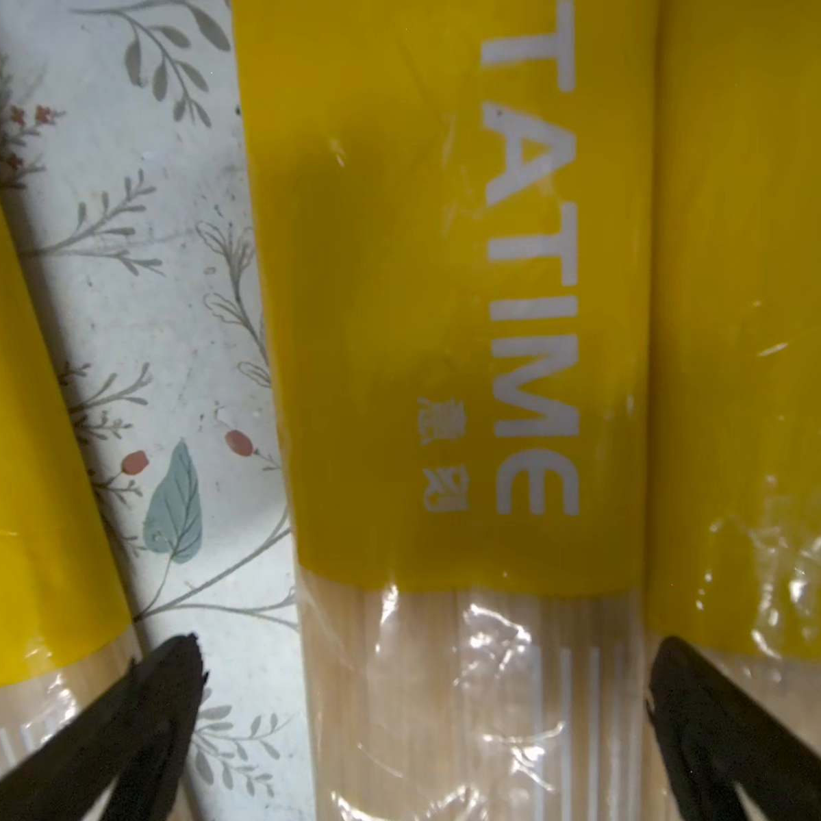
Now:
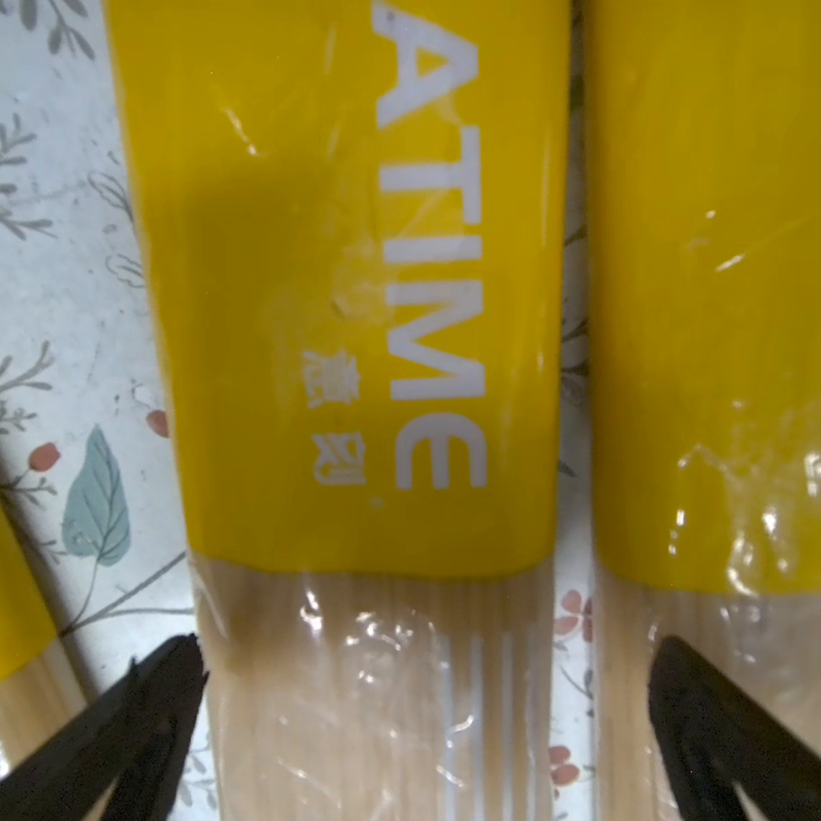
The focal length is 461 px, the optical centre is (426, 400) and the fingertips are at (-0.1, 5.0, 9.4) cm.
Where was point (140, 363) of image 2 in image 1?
[224, 389]
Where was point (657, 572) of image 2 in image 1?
[684, 624]
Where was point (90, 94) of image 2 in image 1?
[204, 156]
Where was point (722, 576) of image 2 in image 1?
[747, 636]
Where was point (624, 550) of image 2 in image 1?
[657, 601]
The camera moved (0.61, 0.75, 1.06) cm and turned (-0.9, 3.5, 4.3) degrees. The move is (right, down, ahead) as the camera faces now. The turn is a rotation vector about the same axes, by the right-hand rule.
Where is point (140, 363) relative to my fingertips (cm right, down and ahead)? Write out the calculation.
In image 1: (224, 389)
Lens distortion: small
With the camera's turn undone = (224, 389) rotated by (0.9, -3.5, -4.3) degrees = (189, 398)
Shift in x = 189 - 140 = 49 px
Pixels from centre = 189 - 426 = -237 px
Depth = (focal length × move right - pixels from centre × move ahead) / shift = (461 × 0.61 - (-237) × 1.06) / 49 = (281.21 - (-251.22)) / 49 = 532.43 / 49 = 10.9 cm
Right of the camera = (x - centre x) × depth / focal length = (140 - 426) × 10.9 / 461 = -6.8 cm
Down from the camera = (y - centre y) × depth / focal length = (363 - 400) × 10.9 / 461 = -0.9 cm
From the fingertips = (right, down, depth) - fingertips = (-6.8, -0.9, 10.9) - (-0.1, 5.0, 9.4) = (-6.7, -5.9, 1.5) cm
Would closing now pinch that exact spot? no
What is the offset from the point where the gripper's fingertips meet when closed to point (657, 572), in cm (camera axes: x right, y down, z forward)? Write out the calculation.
In image 1: (684, 624)
Lens distortion: small, but non-square pixels can throw off triangulation
Estimated depth ≈ 9.4 cm
Right of the camera ≈ 4.7 cm
Down from the camera ≈ 3.3 cm
From the fingertips = (right, down, depth) - fingertips = (4.7, 3.3, 9.4) - (-0.1, 5.0, 9.4) = (4.8, -1.7, 0.0) cm
Would closing now pinch that exact spot? maybe
